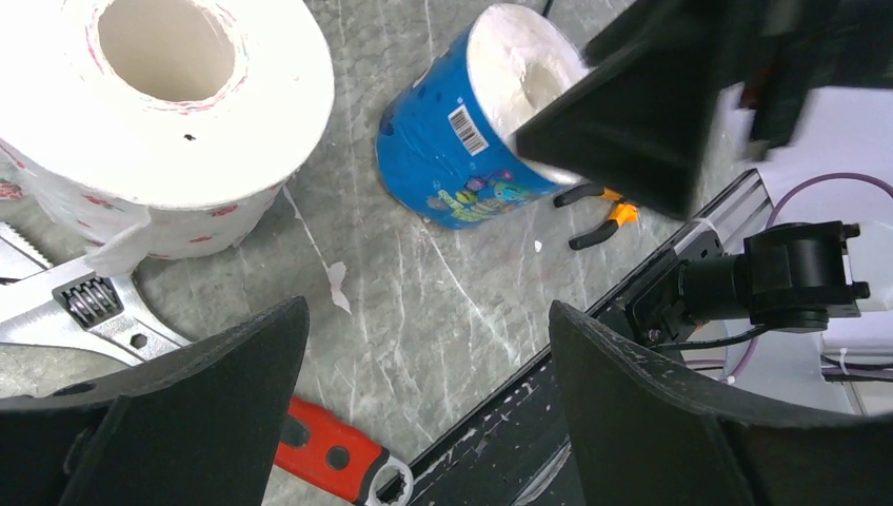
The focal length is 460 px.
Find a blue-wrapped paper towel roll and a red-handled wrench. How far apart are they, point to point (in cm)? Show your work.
Blue-wrapped paper towel roll: at (454, 173), depth ~ 26.5 cm
Red-handled wrench: at (326, 452), depth ~ 24.7 cm
Difference in the image plane ~ 17.0 cm
Depth difference = 26.5 - 24.7 = 1.8 cm
Total distance = sqrt(difference in the image plane**2 + depth difference**2) = sqrt(17.0**2 + 1.8**2) = 17.1 cm
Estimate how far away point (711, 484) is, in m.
0.06
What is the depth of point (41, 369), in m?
0.20
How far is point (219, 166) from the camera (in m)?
0.15
